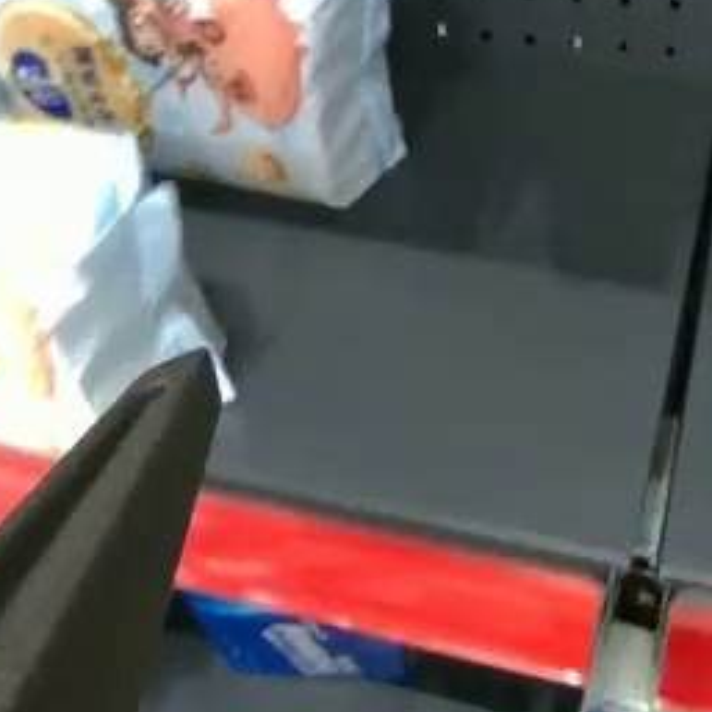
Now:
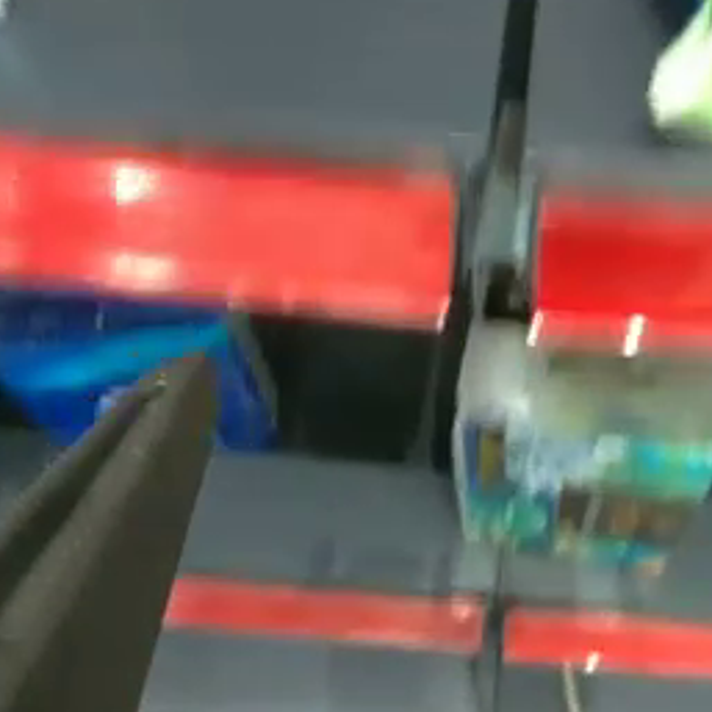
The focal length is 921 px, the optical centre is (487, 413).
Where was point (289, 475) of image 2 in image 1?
[418, 711]
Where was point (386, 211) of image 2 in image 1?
[545, 594]
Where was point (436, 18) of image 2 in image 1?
[599, 427]
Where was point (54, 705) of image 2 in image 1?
on the gripper
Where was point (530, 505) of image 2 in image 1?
out of view
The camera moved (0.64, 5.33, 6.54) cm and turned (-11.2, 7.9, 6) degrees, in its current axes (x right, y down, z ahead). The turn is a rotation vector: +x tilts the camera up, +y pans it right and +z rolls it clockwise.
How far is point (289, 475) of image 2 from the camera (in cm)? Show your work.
Match in image 1: (418, 711)
Lens distortion: small
Corrected for the turn = (418, 711) rotated by (11.2, -7.9, -6) degrees = (316, 537)
Disparity in y = 537 - 475 = 62 px
Pixels from centre = 537 - 413 = 124 px
Depth = (focal length · move down - pixels from centre · move ahead) / disparity = (921 · 5.33 - 124 · 6.54) / 62 = (4908.93 - 810.96) / 62 = 4097.97 / 62 = 66.1 cm
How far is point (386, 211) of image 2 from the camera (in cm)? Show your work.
Match in image 1: (545, 594)
Lens distortion: small
Corrected for the turn = (545, 594) rotated by (11.2, -7.9, -6) degrees = (427, 411)
Disparity in y = 411 - 211 = 200 px
Pixels from centre = 411 - 413 = -2 px
Depth = (focal length · move down - pixels from centre · move ahead) / disparity = (921 · 5.33 - (-2) · 6.54) / 200 = (4908.93 - (-13.08)) / 200 = 4922.01 / 200 = 24.6 cm
